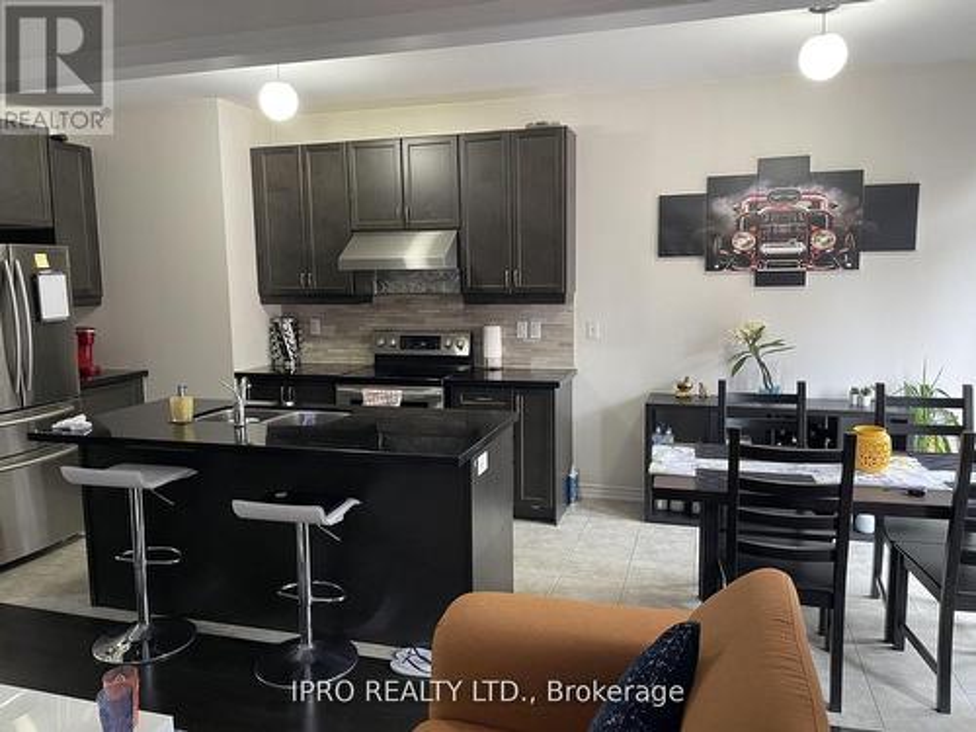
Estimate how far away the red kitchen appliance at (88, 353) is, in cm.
481.8
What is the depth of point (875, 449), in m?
2.807
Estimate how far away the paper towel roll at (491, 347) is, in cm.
501.2
